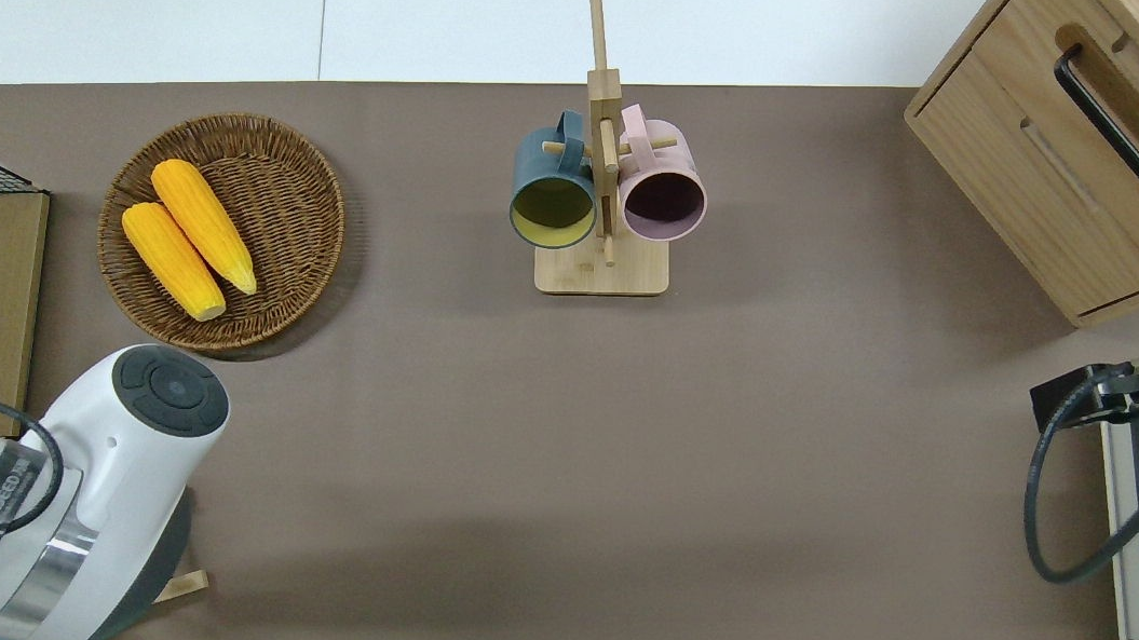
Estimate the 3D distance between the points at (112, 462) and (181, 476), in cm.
3.9
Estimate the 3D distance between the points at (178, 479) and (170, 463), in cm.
1.4
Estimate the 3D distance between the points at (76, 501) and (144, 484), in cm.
3.2
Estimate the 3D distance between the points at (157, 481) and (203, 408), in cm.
5.0
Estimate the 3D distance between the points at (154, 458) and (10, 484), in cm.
6.6
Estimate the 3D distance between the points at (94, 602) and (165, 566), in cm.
4.1
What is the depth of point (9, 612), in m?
0.396
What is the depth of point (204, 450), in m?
0.467
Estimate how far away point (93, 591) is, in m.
0.412
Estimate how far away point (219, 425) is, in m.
0.471
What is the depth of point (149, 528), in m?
0.438
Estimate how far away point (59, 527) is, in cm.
40.6
